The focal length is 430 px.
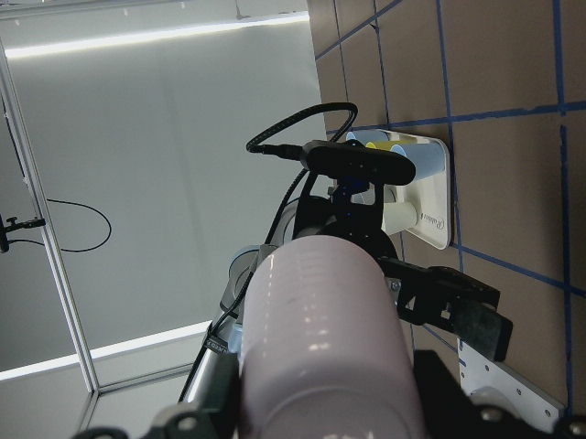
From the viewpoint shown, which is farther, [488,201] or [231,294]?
[488,201]

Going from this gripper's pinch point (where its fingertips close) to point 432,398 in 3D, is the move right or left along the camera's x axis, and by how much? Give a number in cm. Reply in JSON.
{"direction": "right", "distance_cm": 3.0}

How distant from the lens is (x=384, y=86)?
0.963m

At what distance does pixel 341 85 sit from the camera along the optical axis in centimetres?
120.9

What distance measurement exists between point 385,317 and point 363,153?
0.632 feet

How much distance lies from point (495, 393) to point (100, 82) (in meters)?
1.663

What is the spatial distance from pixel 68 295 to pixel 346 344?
1399mm

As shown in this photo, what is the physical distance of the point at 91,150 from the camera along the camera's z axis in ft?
5.585

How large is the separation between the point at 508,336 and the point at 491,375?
653mm

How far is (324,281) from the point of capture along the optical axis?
154 mm

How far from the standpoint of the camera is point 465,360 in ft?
2.776

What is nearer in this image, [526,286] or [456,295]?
[456,295]

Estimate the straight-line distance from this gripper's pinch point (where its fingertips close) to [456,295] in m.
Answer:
0.127

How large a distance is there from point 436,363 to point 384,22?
2.968ft

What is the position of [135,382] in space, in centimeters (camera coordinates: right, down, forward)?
(-54.8, 56.1, 146.0)

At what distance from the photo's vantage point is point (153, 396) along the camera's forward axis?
1.414m

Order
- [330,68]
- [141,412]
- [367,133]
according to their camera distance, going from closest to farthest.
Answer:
[367,133] < [330,68] < [141,412]

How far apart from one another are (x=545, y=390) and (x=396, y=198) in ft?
1.640

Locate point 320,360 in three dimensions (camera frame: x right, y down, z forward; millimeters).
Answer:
(7, 40, 120)

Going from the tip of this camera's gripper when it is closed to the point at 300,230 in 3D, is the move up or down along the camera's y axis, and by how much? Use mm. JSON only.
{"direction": "up", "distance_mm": 50}

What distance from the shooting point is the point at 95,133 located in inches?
66.57

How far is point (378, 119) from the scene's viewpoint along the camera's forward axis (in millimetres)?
1025

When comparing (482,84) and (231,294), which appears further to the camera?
(482,84)

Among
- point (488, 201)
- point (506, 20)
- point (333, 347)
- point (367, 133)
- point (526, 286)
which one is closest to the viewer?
point (333, 347)

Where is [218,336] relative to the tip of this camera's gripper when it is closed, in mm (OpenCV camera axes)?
(-115, 100, 415)

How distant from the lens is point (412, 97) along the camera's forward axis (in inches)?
33.65

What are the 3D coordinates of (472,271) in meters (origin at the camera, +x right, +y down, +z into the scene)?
(0.324, 0.094, 0.776)
